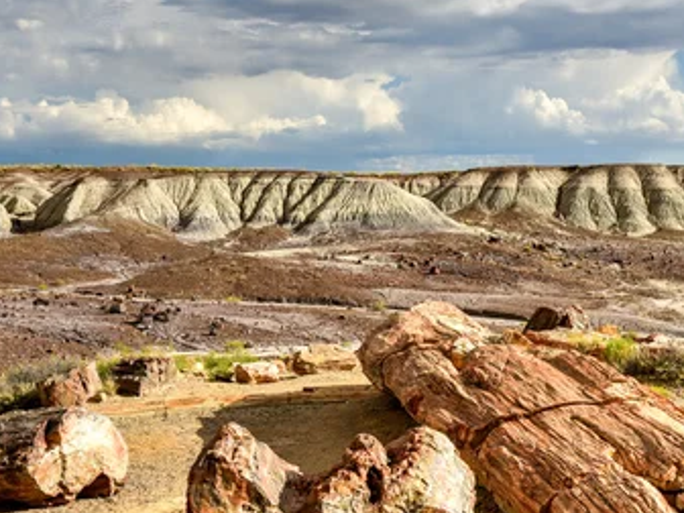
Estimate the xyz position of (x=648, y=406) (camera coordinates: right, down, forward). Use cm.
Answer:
(317, 156, 943)

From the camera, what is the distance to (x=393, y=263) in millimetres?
61136

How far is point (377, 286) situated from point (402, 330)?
3763cm

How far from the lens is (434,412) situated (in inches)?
402

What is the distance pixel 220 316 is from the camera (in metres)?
38.9

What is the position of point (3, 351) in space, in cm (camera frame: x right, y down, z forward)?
(-1150, 321, 2941)

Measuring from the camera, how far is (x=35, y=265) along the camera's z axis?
57079mm

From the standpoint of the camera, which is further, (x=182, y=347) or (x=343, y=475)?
(x=182, y=347)

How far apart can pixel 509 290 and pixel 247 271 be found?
1572 cm

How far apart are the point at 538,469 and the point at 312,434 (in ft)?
16.3

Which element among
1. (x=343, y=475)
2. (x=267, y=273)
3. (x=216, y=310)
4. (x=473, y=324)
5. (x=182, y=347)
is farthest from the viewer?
(x=267, y=273)

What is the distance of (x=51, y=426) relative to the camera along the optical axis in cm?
988

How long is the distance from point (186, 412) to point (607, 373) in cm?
682

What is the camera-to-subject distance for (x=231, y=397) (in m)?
14.7

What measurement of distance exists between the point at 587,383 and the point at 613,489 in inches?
100

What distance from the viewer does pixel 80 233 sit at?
67890 millimetres

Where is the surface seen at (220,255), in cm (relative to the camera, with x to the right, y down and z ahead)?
(-795, -6, 5791)

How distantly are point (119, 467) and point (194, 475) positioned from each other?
3743mm

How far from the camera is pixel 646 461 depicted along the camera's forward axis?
823 centimetres

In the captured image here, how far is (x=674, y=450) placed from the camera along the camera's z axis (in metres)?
8.27

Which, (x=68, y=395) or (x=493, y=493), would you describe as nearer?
(x=493, y=493)

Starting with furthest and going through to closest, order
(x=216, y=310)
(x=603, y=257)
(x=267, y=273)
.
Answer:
(x=603, y=257), (x=267, y=273), (x=216, y=310)

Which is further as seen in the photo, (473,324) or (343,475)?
(473,324)
